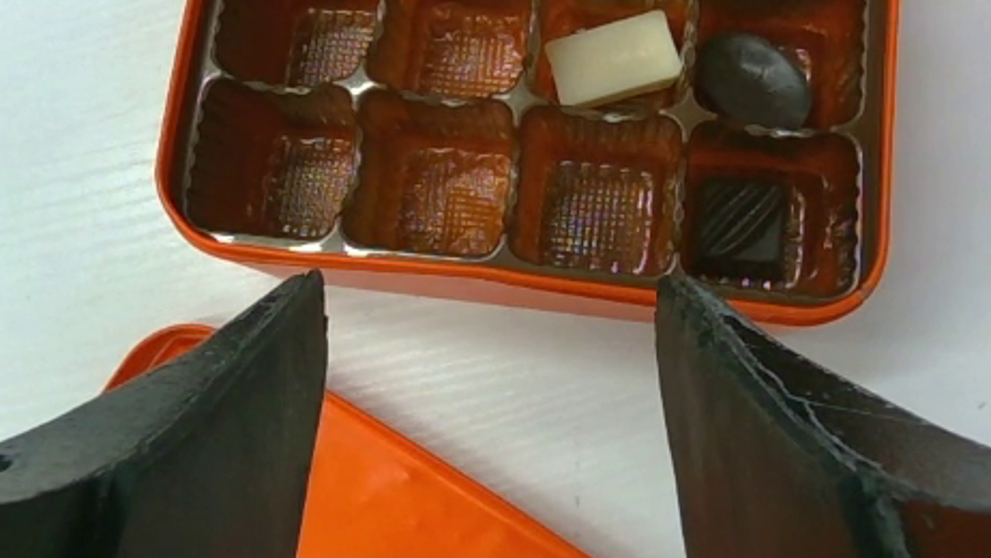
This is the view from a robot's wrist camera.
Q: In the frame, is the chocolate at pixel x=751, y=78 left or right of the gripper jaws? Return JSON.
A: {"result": "right"}
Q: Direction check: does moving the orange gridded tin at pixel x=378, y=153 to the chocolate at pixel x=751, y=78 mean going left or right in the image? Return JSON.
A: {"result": "right"}
